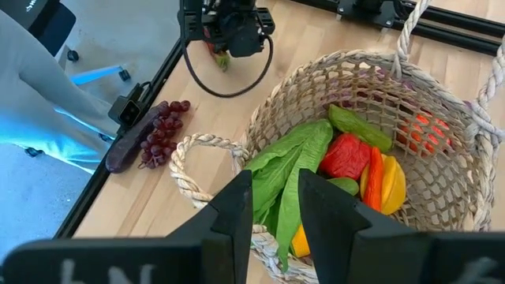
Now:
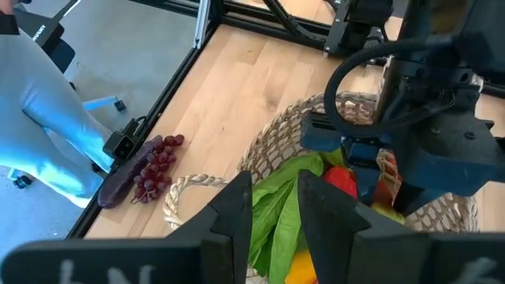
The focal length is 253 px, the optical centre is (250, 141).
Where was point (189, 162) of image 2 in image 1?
[196, 127]
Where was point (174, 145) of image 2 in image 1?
[180, 111]
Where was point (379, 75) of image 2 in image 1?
[395, 39]
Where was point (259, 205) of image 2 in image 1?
[268, 168]
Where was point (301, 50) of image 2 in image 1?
[312, 13]
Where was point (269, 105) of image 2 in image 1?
[277, 71]
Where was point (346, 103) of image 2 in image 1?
[360, 65]
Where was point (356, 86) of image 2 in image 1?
[369, 51]
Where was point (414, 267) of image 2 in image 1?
on the gripper
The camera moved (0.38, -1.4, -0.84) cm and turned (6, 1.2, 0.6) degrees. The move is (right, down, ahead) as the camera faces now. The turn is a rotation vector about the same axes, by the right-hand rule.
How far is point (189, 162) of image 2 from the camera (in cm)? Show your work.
Match in image 1: (196, 127)
Lens distortion: small
Without the rotation = (196, 127) rotated by (-6, -1.2, -0.6) degrees = (190, 154)
Shift in y = 154 - 162 = -8 px, too small to triangulate
Estimated depth ≈ 50.5 cm
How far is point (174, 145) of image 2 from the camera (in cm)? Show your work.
Match in image 1: (180, 111)
Lens distortion: small
Without the rotation = (180, 111) rotated by (-6, -1.2, -0.6) degrees = (175, 138)
Shift in y = 138 - 145 = -7 px, too small to triangulate
Estimated depth ≈ 50.2 cm
